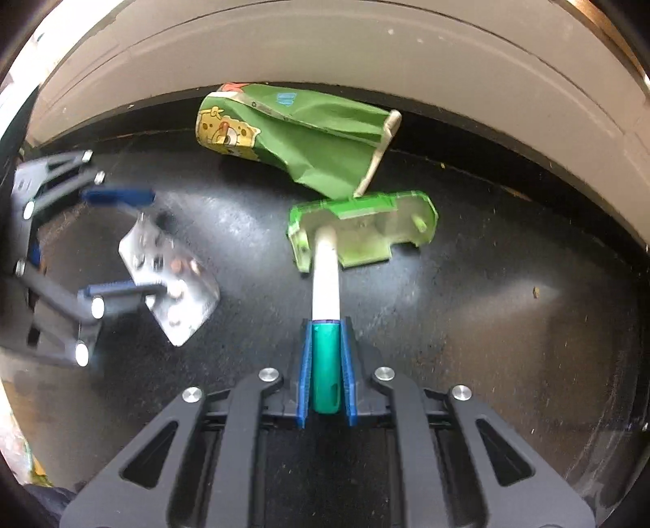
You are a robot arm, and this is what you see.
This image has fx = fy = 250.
**Question:** I want to know how far the crumpled green snack bag is from the camera. Measure in millimetres. Tell me briefly.
**Answer:** The crumpled green snack bag sits about 137 millimetres away.

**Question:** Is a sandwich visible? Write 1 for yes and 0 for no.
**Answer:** 0

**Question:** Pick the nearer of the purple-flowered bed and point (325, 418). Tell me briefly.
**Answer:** I don't see any purple-flowered bed in this image.

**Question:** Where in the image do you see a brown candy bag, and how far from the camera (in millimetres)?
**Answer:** I don't see any brown candy bag in this image.

**Question:** Give a pixel on a black counter, and its distance along the optical axis in millimetres.
**Answer:** (507, 305), 131 millimetres

**Question:** Along the viewing direction, how far away is the green-headed razor? Measure in millimetres. Tell me briefly.
**Answer:** Maybe 125 millimetres.

